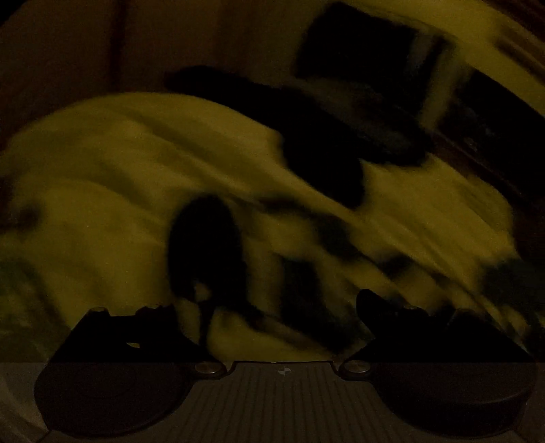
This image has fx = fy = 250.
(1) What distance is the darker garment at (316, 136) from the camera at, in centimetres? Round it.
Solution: That's 48 cm.
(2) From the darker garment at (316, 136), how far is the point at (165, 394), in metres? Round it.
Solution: Just about 0.50 m.
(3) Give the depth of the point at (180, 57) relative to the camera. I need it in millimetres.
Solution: The camera is 1171 mm from the point at (180, 57).
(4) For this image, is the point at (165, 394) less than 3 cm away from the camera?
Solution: Nope.
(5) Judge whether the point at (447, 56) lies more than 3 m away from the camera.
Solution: Nope.
